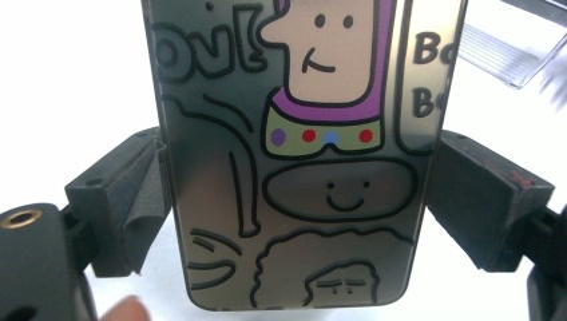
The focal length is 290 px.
[request] Estimate the distance between the camera and the case at (301, 134). (Unit: centimeters)
[reply] 7.4 centimetres
[request] How much more distant from the viewpoint is the point at (535, 51) than the point at (341, 257) (centimeters)?
[reply] 23.5 centimetres
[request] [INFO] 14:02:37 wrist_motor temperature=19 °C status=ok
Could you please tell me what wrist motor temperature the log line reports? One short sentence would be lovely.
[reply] The log reports a wrist motor temperature of 19 °C.
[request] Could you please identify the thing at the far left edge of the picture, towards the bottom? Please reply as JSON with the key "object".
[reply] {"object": "dark gripper part with a brass-coloured ring"}
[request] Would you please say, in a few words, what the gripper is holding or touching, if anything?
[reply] A metallic case with cartoon drawings
[request] Which is closer to where the photo was taken from, the point at (92, 139) or the point at (115, 292)?
[reply] The point at (115, 292)
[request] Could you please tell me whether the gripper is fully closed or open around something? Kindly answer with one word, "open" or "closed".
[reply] Open
[request] Which is further off, the point at (18, 161) or the point at (171, 194)?
[reply] The point at (18, 161)
